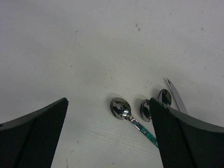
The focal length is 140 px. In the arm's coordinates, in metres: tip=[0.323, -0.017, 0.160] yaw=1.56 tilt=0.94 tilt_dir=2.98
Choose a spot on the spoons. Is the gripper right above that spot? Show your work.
Spoons: at (120, 108)
Spot straight below the gripper: (94, 102)
Offset right in the image ~ 0.049 m
Offset up in the image ~ -0.010 m
Image right, in the arm's axes = (cos(yaw), sin(yaw)) = (cos(1.56), sin(1.56)) = (0.011, 1.000)
Image up, in the arm's axes = (-sin(yaw), cos(yaw)) = (-1.000, 0.011)
Move = offset right * image right + offset up * image up = 0.049 * (0.011, 1.000) + (-0.010) * (-1.000, 0.011) = (0.011, 0.049) m
New position = tip + move = (0.323, -0.017) + (0.011, 0.049) = (0.334, 0.032) m
Length of the move = sqrt(0.011**2 + 0.049**2) = 0.050 m
Lined up (within 0.02 m)? 0.050 >= 0.02, so no
